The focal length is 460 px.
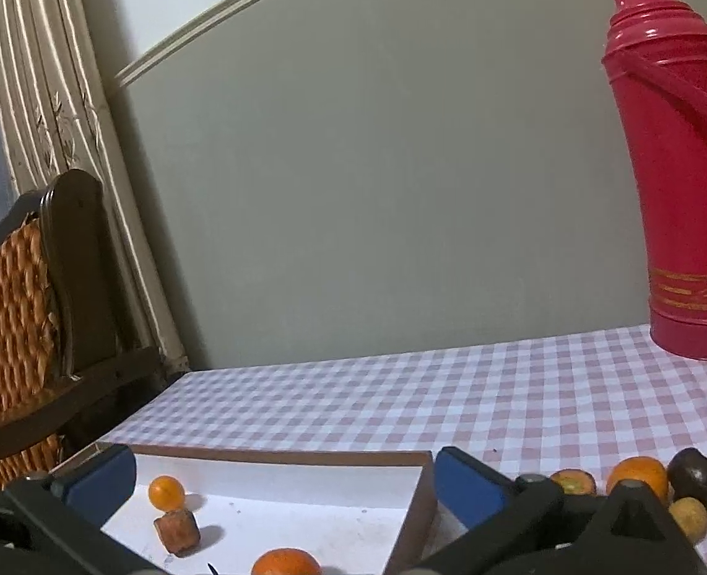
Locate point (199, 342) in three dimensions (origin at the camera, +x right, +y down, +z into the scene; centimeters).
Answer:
(-26.4, 9.3, 75.8)

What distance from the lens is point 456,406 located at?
401 millimetres

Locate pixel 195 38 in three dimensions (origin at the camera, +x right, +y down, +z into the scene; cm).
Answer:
(-22.8, -39.8, 61.7)

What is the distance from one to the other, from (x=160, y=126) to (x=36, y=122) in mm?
283

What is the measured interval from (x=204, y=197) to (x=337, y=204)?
22.6 centimetres

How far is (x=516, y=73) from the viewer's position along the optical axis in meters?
0.473

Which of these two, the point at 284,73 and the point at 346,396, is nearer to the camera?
the point at 346,396

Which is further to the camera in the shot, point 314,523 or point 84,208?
point 84,208

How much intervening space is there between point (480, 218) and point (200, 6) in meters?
0.546

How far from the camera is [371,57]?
53.3 centimetres

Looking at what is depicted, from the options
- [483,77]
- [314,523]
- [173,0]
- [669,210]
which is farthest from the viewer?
[173,0]

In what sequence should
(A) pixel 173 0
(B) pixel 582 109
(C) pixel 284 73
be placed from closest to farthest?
1. (B) pixel 582 109
2. (C) pixel 284 73
3. (A) pixel 173 0

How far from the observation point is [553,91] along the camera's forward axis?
18.16 inches

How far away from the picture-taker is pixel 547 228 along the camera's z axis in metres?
0.503

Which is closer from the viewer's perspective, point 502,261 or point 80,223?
point 502,261

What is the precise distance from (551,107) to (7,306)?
91.2 cm

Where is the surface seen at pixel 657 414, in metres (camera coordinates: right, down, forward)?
(0.240, 0.087, 0.290)

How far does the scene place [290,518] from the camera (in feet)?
0.941

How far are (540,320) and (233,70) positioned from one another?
1.758 feet

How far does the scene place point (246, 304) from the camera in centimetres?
69.9

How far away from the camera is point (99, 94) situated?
0.660 meters

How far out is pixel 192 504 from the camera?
32.3 centimetres

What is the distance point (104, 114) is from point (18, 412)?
19.79 inches
